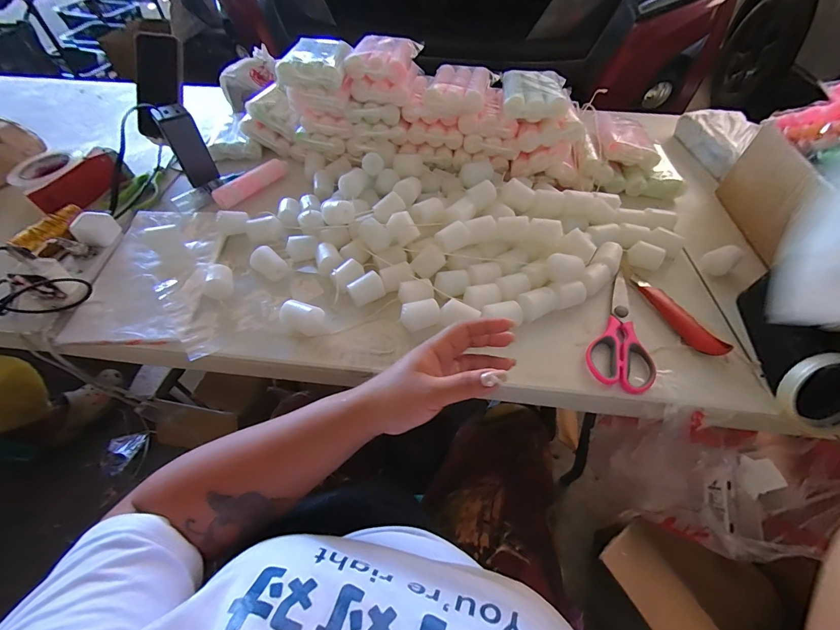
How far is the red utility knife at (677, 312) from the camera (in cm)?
47.8
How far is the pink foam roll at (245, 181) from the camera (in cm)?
64.0
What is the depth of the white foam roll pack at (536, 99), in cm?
60.0
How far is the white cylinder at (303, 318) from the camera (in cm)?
45.6
